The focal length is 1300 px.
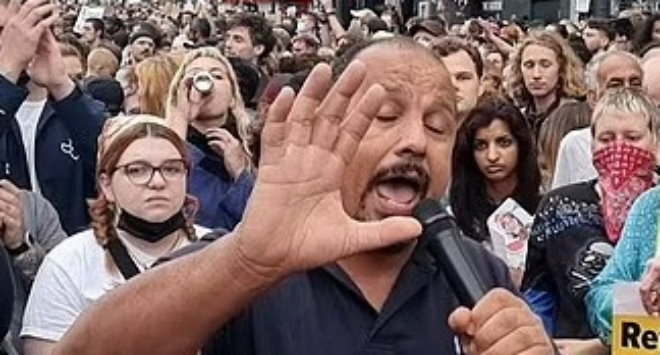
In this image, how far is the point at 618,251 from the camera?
3.94 meters

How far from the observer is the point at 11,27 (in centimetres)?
525

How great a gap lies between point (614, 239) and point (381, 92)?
2530mm

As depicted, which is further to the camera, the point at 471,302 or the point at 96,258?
the point at 96,258

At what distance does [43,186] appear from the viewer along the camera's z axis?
560 cm

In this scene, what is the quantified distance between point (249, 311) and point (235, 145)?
340 cm

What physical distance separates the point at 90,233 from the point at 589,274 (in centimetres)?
159

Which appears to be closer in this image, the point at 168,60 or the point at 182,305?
the point at 182,305

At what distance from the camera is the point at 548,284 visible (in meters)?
4.45

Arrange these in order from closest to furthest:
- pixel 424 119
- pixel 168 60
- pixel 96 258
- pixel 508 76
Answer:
1. pixel 424 119
2. pixel 96 258
3. pixel 168 60
4. pixel 508 76

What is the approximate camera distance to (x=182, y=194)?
408 centimetres

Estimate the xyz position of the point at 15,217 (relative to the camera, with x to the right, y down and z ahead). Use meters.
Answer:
(-0.98, 0.12, 4.12)

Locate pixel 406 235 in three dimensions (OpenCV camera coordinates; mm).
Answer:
(119, 90, 2021)

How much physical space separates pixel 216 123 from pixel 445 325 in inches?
149

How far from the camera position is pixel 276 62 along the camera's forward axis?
1095cm

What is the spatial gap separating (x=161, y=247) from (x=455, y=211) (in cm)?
154

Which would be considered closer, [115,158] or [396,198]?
[396,198]

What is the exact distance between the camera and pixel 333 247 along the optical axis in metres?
1.95

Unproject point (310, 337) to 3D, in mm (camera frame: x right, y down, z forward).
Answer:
(-32, 266, 2165)

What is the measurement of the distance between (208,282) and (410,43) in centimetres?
77

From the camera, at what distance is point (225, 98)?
597 centimetres

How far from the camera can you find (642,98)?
15.8ft

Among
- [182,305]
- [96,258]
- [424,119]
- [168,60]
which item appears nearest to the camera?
[182,305]
